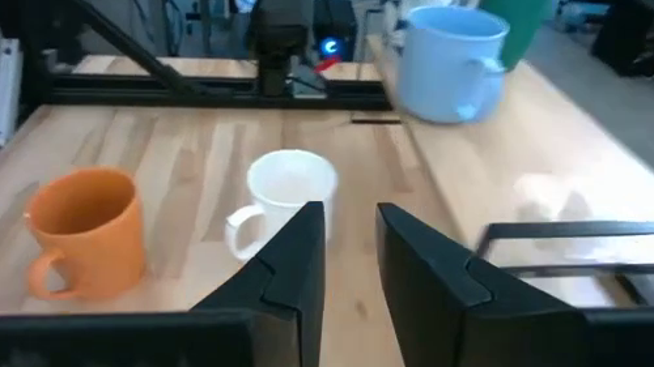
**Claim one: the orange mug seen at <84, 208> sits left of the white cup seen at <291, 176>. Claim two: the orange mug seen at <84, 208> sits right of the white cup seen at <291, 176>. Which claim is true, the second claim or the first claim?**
The first claim

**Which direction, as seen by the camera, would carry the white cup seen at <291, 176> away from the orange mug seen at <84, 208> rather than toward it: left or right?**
Right

